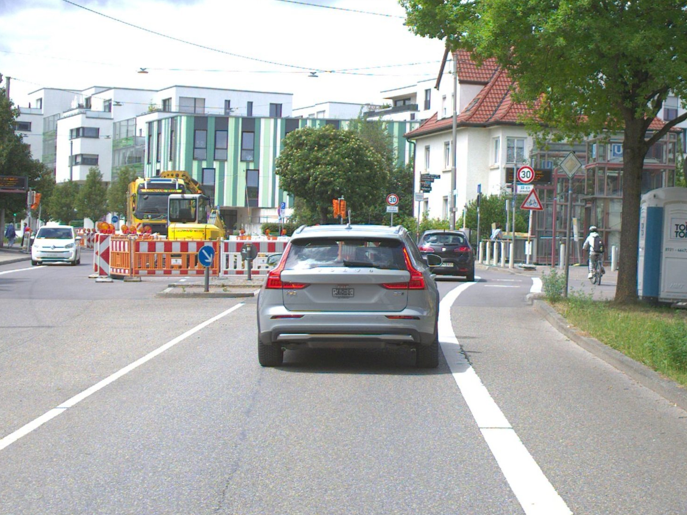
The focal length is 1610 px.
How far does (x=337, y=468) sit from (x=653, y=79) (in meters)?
20.7

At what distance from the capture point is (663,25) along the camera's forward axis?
2653cm

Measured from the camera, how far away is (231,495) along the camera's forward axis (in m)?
8.90

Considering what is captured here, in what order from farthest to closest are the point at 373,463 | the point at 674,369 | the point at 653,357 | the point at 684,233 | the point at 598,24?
the point at 684,233
the point at 598,24
the point at 653,357
the point at 674,369
the point at 373,463

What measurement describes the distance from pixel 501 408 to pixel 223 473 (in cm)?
403

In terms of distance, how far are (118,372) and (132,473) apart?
250 inches

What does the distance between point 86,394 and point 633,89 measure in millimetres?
15352

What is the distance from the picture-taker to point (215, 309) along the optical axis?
26.4 meters

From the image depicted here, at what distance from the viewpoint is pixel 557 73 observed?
26822 millimetres

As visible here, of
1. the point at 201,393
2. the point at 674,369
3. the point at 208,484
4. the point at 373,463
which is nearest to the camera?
the point at 208,484

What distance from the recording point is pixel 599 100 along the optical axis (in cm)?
2927

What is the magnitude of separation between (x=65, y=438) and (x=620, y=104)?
693 inches

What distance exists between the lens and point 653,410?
13.1 metres

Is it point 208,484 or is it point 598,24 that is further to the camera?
point 598,24

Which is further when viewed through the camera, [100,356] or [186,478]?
[100,356]

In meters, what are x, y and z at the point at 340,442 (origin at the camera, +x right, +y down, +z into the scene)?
(-0.02, 1.26, 10.99)

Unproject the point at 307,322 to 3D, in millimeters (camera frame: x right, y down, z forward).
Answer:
(-341, 621, 15379)

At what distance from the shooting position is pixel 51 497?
873cm

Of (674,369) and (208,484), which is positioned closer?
(208,484)

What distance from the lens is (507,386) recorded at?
587 inches

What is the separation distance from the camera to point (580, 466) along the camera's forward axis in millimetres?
10128

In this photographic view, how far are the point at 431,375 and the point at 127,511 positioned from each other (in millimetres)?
7741

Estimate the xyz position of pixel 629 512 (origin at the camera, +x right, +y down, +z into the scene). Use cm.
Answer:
(151, 134, 851)
